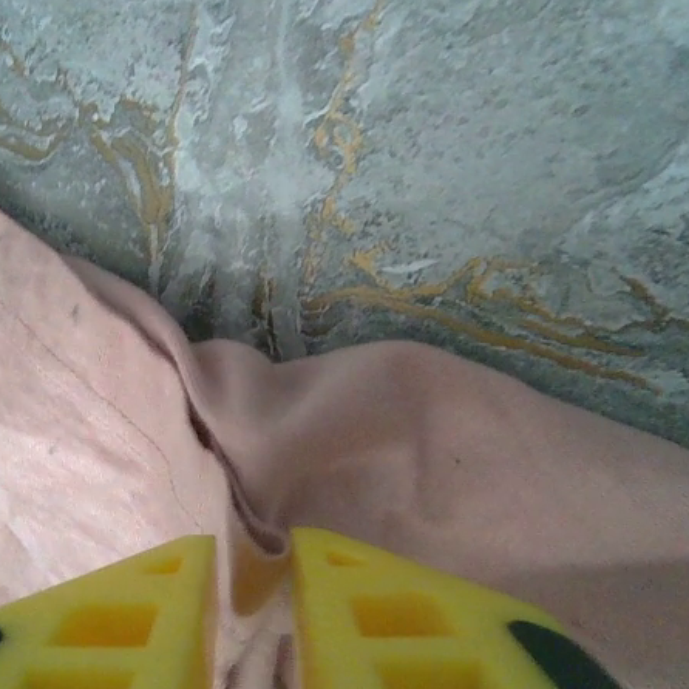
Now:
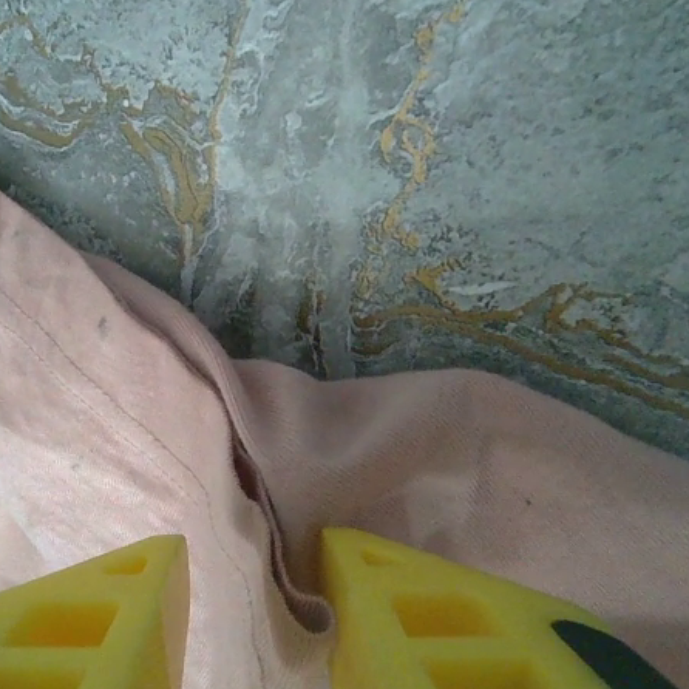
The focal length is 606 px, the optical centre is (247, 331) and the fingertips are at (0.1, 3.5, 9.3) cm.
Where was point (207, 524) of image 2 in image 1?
[171, 495]
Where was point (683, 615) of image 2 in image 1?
[602, 559]
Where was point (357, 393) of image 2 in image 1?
[308, 371]
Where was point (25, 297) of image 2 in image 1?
[7, 293]
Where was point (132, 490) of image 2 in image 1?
[103, 469]
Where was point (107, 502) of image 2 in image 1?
[82, 484]
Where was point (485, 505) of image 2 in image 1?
[422, 467]
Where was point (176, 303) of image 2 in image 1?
[143, 293]
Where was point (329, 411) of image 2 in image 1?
[284, 389]
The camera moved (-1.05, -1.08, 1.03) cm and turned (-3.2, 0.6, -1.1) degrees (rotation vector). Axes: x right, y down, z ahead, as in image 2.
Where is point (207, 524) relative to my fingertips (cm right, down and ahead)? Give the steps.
Same point in image 1: (171, 495)
Lens distortion: small
Without the rotation = (171, 495) rotated by (3.2, -0.6, 1.1) degrees = (163, 458)
Disparity in y = 458 - 524 = -66 px
Pixels from centre = 458 - 331 = 127 px
Depth = (focal length · move down - pixels from centre · move ahead) / disparity = (606 · (-1.08) - 127 · 1.03) / (-66) = (-654.48 - 130.81) / (-66) = -785.29 / (-66) = 11.9 cm
Right of the camera = (x - centre x) · depth / focal length = (207 - 247) · 11.9 / 606 = -0.8 cm
Down from the camera = (y - centre y) · depth / focal length = (524 - 331) · 11.9 / 606 = 3.8 cm
From the fingertips = (right, down, depth) - fingertips = (-0.8, 3.8, 11.9) - (0.1, 3.5, 9.3) = (-0.9, 0.3, 2.6) cm
Between the fingers? no
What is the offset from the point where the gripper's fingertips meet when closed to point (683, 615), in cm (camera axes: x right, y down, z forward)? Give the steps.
Same point in image 1: (602, 559)
Lens distortion: small
Without the rotation = (602, 559) rotated by (3.2, -0.6, 1.1) degrees = (583, 526)
Disparity in x = 583 - 683 = -100 px
Pixels from centre = 583 - 247 = 336 px
Depth = (focal length · move right - pixels from centre · move ahead) / disparity = (606 · (-1.05) - 336 · 1.03) / (-100) = (-636.3 - 346.08) / (-100) = -982.38 / (-100) = 9.8 cm
Right of the camera ≈ 7.2 cm
Down from the camera ≈ 4.7 cm
From the fingertips = (right, down, depth) - fingertips = (7.2, 4.7, 9.8) - (0.1, 3.5, 9.3) = (7.1, 1.2, 0.5) cm
Between the fingers? no
